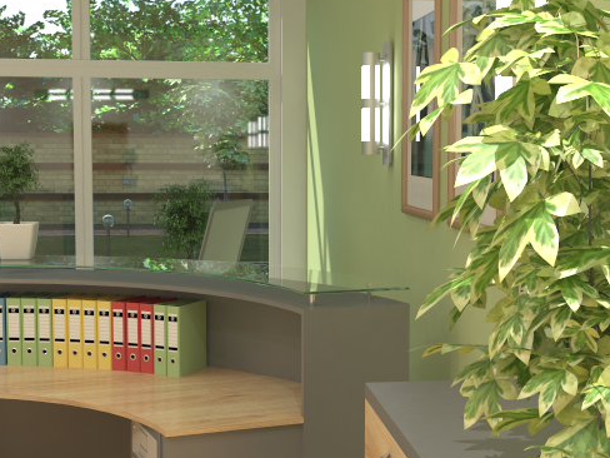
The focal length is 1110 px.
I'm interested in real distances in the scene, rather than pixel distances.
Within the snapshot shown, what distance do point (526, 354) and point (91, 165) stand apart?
808 cm

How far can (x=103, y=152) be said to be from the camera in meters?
9.32

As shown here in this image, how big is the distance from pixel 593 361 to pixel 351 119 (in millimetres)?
5158

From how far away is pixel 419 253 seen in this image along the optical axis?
183 inches

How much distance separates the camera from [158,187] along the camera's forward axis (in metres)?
9.38

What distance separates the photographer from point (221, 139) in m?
9.41

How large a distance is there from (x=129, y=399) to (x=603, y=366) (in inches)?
110

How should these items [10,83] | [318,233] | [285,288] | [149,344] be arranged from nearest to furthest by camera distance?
[285,288]
[149,344]
[318,233]
[10,83]

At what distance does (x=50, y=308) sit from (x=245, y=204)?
2.84 m

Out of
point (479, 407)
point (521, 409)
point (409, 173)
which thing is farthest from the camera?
point (409, 173)

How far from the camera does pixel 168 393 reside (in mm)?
4128

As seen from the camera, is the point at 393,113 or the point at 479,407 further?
the point at 393,113

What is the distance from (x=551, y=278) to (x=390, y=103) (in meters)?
3.89

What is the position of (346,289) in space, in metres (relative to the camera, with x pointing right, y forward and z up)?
(0.14, 3.77, -0.21)

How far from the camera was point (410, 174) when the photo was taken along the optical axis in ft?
15.8

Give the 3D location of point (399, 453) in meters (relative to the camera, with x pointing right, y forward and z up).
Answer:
(0.22, 2.53, -0.51)

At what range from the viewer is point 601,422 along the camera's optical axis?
157 centimetres

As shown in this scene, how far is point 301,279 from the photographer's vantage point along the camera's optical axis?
13.4 ft

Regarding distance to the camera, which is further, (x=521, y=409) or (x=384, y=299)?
(x=384, y=299)

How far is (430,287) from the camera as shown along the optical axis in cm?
444

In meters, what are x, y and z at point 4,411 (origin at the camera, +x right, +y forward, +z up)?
(-1.32, 4.95, -0.80)

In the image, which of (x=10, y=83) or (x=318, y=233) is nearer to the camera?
(x=318, y=233)

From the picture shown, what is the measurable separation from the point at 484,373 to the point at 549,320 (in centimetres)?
23
